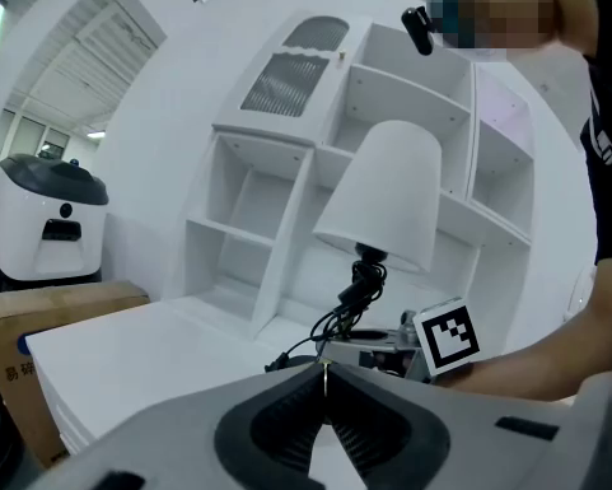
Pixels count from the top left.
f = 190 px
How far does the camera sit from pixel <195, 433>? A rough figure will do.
4 cm.
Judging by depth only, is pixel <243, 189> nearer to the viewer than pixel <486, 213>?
no
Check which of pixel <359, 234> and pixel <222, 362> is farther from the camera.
Pixel <222, 362> lies farther out.
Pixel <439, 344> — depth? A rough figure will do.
That's 15 cm.
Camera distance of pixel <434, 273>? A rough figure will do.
63 cm, roughly.
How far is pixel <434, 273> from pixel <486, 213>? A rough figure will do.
Roughly 31 cm.
